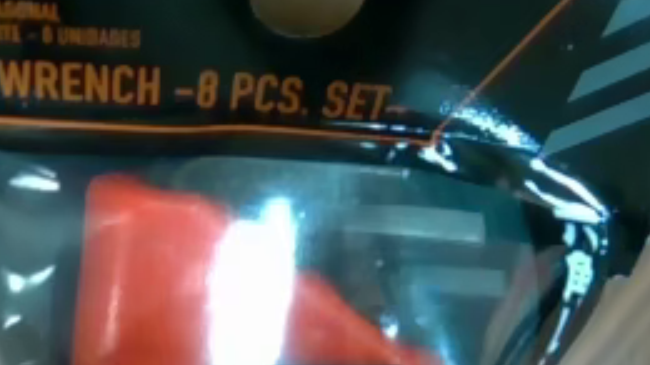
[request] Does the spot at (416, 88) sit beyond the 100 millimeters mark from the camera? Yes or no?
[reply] No
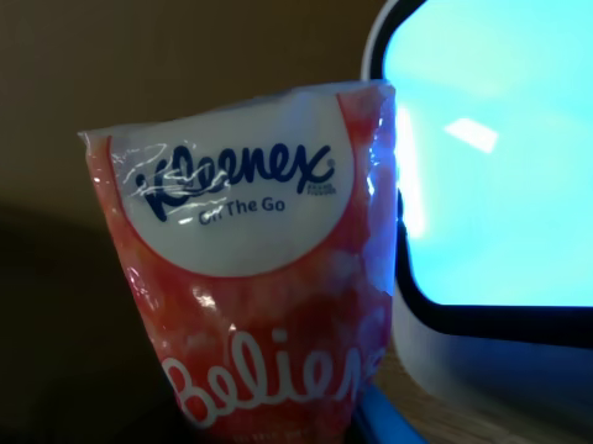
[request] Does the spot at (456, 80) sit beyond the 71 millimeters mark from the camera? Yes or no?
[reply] Yes
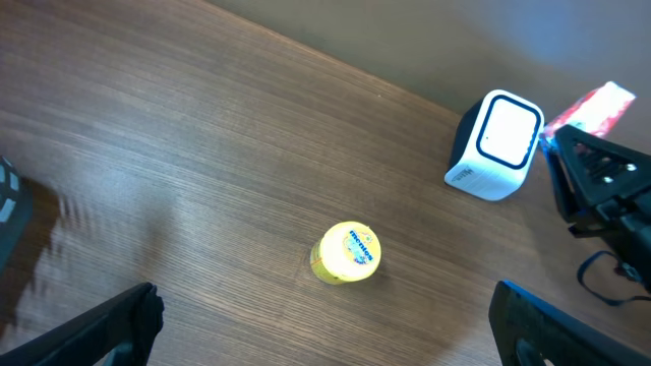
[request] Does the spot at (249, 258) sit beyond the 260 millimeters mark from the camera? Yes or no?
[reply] Yes
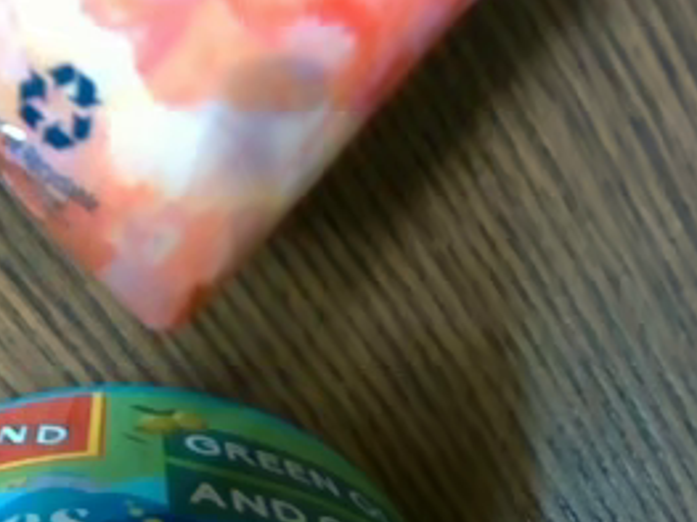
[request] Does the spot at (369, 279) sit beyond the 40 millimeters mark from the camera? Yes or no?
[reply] Yes
